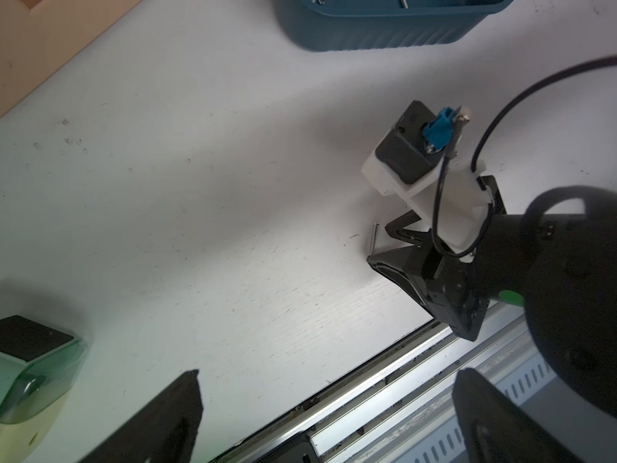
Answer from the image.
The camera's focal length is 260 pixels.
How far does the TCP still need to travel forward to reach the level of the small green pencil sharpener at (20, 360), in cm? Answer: ~5.4 cm
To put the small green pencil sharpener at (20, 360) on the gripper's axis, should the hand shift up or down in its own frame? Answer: down
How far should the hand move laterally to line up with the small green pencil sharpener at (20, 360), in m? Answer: 0.200 m left
